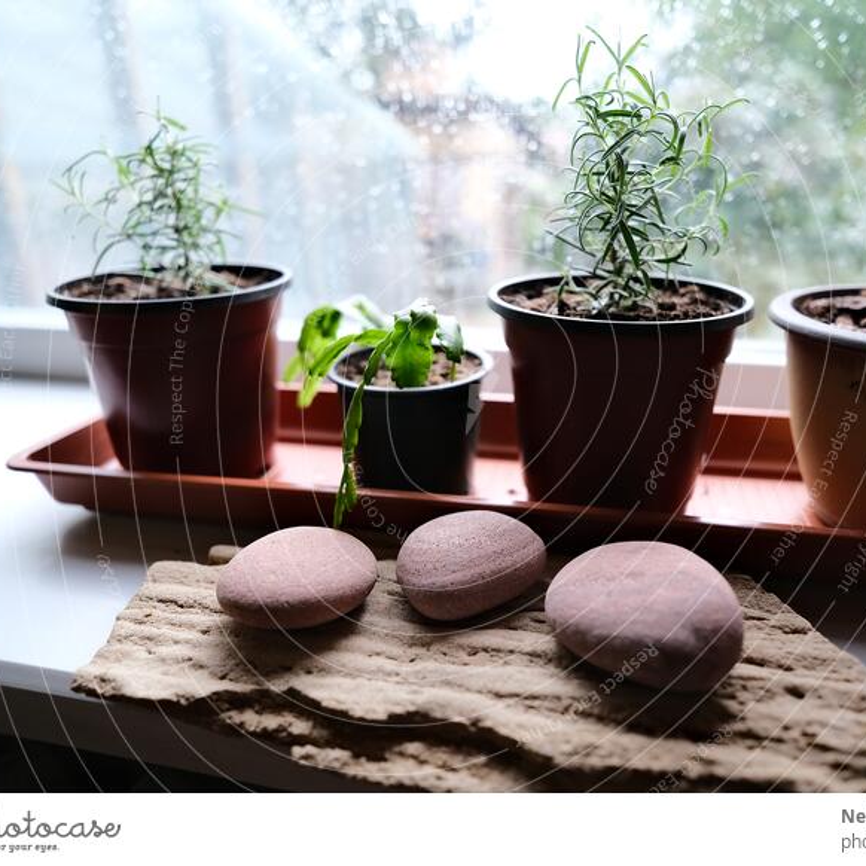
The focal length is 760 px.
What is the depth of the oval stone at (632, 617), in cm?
37.8
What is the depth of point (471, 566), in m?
0.439
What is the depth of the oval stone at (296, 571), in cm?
42.5
